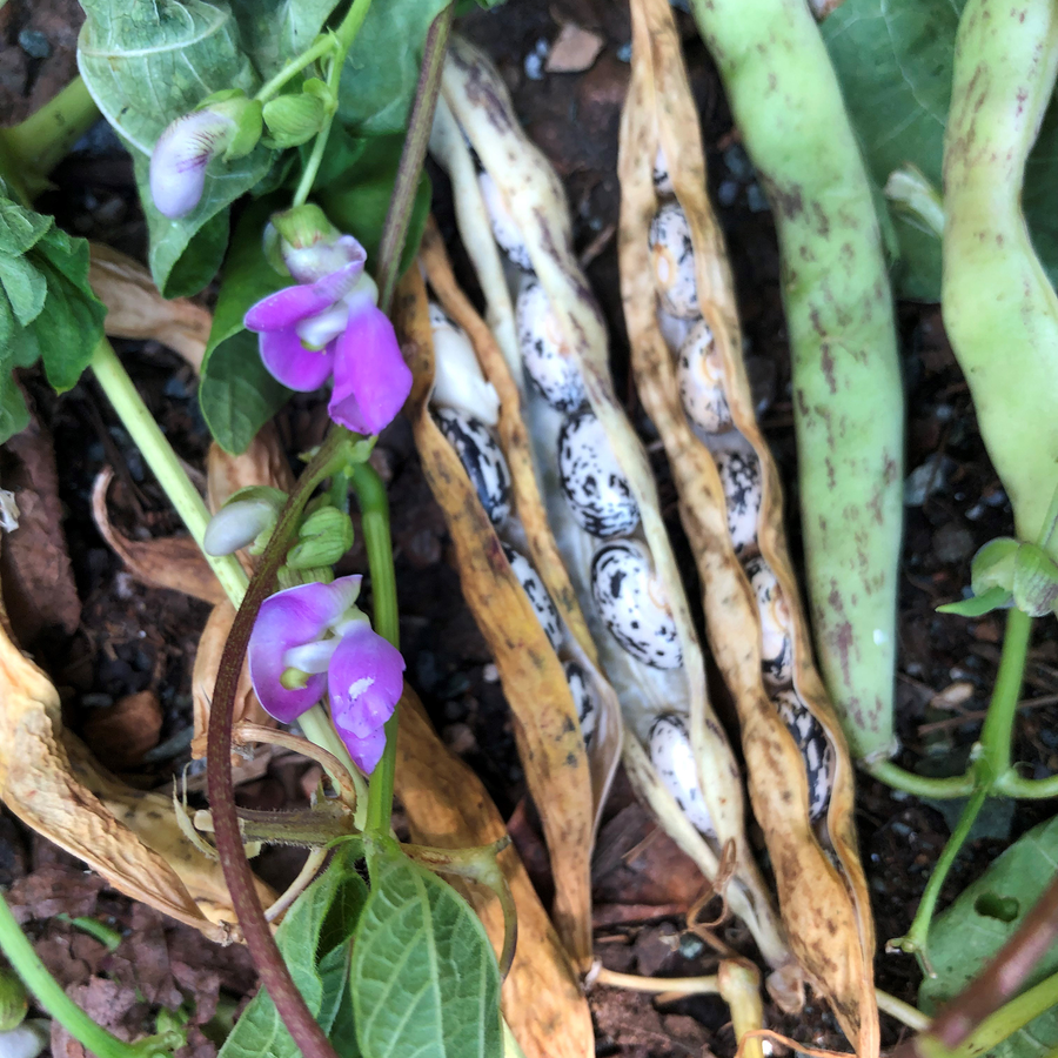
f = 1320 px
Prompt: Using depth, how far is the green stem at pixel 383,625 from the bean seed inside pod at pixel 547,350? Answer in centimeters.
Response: About 4.7cm.

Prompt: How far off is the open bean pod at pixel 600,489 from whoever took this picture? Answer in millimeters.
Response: About 183mm.

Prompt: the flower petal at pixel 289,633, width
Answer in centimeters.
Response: About 1.0cm.

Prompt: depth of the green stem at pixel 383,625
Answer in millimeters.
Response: About 164mm.

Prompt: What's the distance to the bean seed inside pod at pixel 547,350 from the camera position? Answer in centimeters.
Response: About 18.5cm.

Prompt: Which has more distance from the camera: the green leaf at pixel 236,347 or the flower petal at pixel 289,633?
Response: The green leaf.

